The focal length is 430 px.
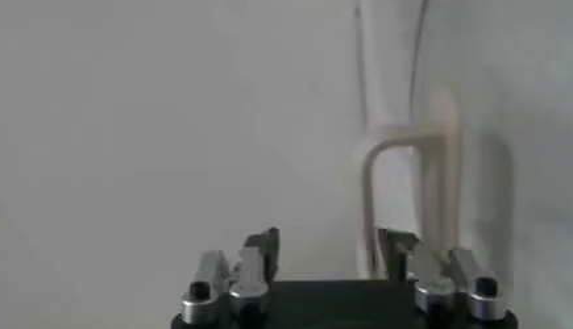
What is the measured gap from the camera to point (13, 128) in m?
0.617

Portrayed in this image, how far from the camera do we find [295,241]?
0.645m

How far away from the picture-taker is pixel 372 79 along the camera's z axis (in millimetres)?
522

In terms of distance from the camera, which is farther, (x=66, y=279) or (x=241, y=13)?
(x=66, y=279)

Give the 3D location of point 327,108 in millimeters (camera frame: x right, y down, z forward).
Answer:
(57, -78, 597)

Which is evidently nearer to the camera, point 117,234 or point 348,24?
point 348,24

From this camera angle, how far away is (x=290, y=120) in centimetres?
60.3

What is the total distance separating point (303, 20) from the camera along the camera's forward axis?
570 millimetres

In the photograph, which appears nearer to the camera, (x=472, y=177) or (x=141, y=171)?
(x=472, y=177)

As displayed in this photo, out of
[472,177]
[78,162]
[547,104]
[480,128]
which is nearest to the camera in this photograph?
[547,104]

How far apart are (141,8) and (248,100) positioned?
0.610 feet

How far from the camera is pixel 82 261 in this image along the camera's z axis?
0.669 meters

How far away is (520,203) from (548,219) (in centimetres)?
2.0

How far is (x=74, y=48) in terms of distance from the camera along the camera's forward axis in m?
0.587

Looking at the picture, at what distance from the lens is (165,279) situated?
0.671m

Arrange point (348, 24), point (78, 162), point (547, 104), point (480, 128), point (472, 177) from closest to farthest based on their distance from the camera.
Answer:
1. point (547, 104)
2. point (480, 128)
3. point (472, 177)
4. point (348, 24)
5. point (78, 162)

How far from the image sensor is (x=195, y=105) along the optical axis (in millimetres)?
603

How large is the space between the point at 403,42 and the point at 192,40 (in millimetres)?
324

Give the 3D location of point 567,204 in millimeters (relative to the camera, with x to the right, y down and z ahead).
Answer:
(103, 15, 155)

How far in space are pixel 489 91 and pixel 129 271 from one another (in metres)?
0.606

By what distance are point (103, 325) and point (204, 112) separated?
1.230 feet

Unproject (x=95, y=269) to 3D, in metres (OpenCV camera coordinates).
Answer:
(-0.286, 0.156, 0.672)
